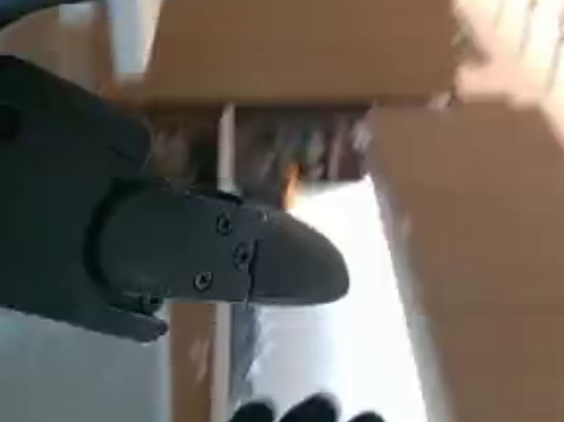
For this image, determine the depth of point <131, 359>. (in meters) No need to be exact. 1.2 m
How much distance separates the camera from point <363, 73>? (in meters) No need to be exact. 4.5 m
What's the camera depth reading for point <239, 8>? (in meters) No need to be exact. 4.7 m
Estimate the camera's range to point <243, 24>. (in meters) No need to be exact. 4.7 m
